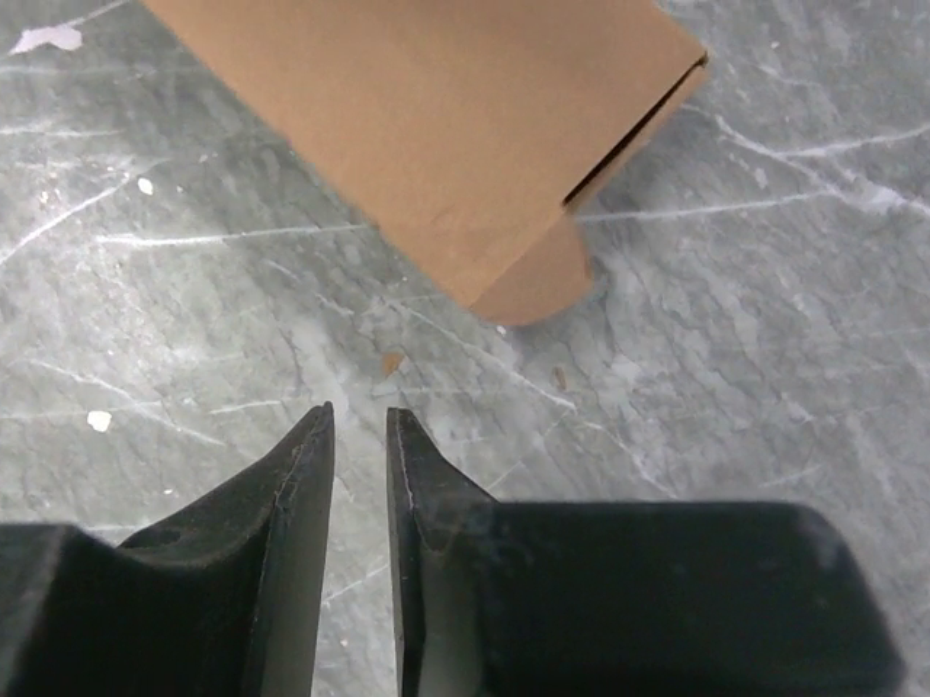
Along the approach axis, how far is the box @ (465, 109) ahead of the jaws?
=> ~5 in
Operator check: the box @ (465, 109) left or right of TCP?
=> right
